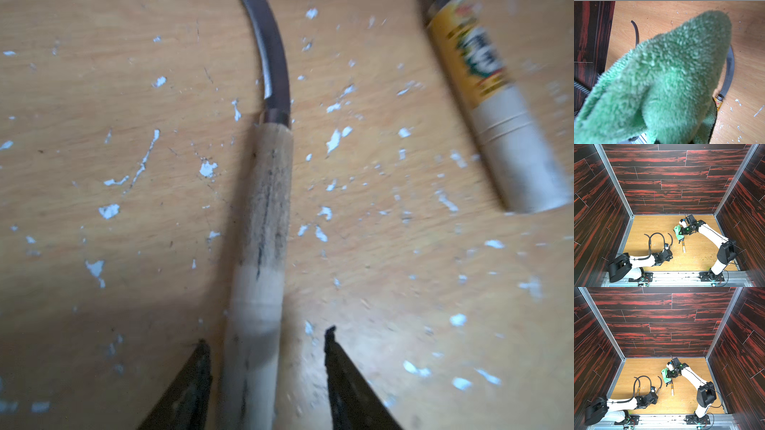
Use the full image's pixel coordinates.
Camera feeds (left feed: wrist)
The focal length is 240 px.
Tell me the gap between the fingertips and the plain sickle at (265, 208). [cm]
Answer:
5.5
